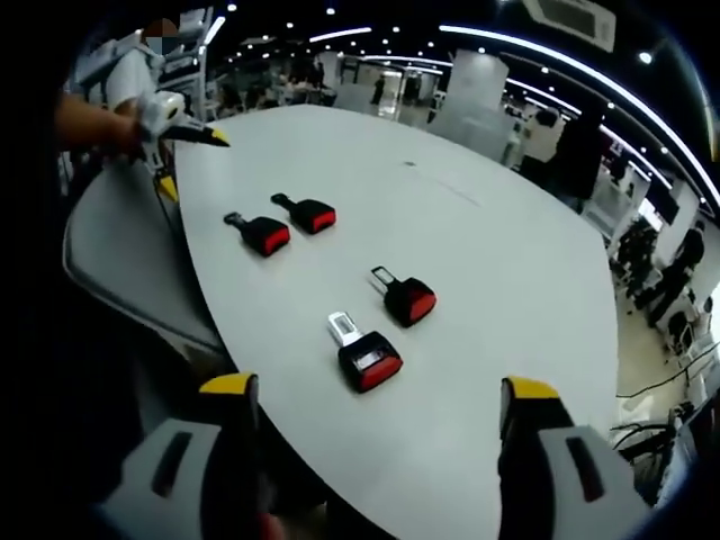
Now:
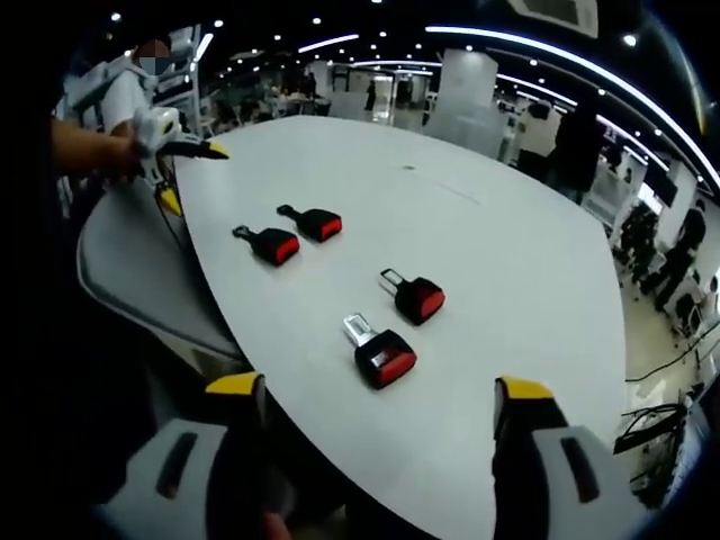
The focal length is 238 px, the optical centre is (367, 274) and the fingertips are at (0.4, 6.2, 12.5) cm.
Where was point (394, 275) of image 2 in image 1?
[385, 273]
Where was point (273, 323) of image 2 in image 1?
[258, 316]
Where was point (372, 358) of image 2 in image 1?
[356, 360]
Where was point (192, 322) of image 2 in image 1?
[176, 312]
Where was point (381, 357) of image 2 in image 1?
[367, 359]
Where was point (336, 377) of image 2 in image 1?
[318, 378]
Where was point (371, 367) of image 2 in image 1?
[354, 370]
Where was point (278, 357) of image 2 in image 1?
[260, 352]
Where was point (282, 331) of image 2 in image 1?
[266, 325]
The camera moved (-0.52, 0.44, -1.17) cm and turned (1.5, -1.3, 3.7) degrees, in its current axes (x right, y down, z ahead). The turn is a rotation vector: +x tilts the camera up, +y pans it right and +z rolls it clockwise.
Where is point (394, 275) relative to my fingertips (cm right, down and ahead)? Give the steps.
Same point in image 1: (385, 273)
Lens distortion: small
Without the rotation = (385, 273) rotated by (-1.5, 1.3, -3.7) degrees = (391, 278)
Shift in x = 391 - 394 = -3 px, too small to triangulate
Estimated depth ≈ 32.5 cm
Right of the camera = (x - centre x) × depth / focal length = (394 - 367) × 32.5 / 238 = 3.7 cm
Down from the camera = (y - centre y) × depth / focal length = (275 - 274) × 32.5 / 238 = 0.1 cm
Offset = (right, down, depth) - fingertips = (3.7, 0.1, 32.5) - (0.4, 6.2, 12.5) = (3.3, -6.1, 20.0) cm
Would the fingertips close on that exact spot? no
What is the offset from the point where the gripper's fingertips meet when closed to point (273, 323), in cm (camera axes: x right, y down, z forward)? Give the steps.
Same point in image 1: (258, 316)
Lens distortion: small
Without the rotation = (258, 316) rotated by (-1.5, 1.3, -3.7) degrees = (267, 329)
Shift in x = 267 - 273 = -6 px, too small to triangulate
Estimated depth ≈ 26.4 cm
Right of the camera ≈ -11.1 cm
Down from the camera ≈ 5.9 cm
Offset = (right, down, depth) - fingertips = (-11.1, 5.9, 26.4) - (0.4, 6.2, 12.5) = (-11.5, -0.3, 13.9) cm
Would the fingertips close on that exact spot? no
